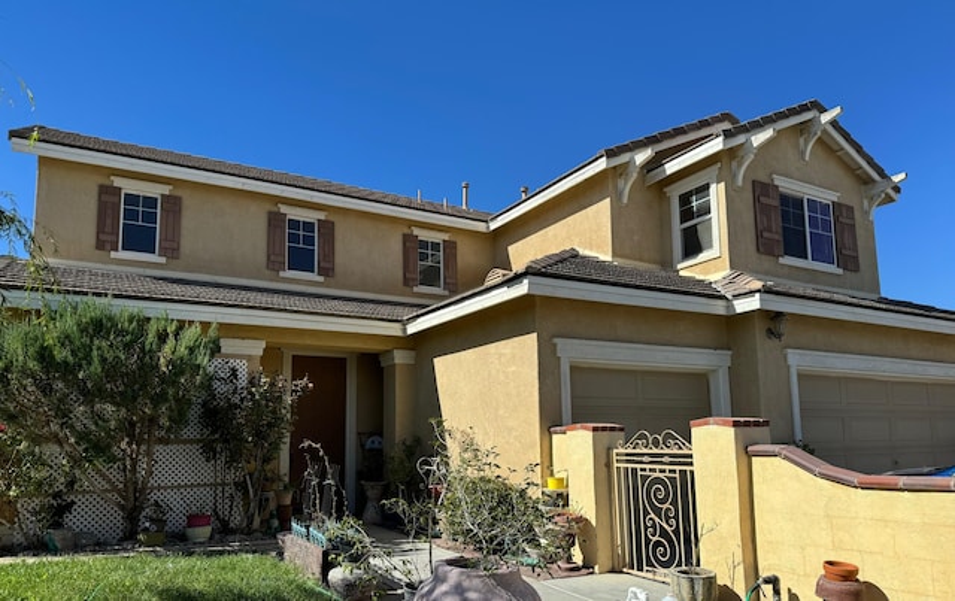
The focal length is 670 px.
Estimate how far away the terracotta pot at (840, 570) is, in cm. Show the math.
Edge pixels: (822, 569), (859, 572)
Physical size ~ 30.2 cm
Size in the image = sqrt((859 - 822)**2 + (572 - 569)**2) = 37 px
Depth = focal length * physical size / size in the image = 670 * 30.2 / 37 = 546.9 cm
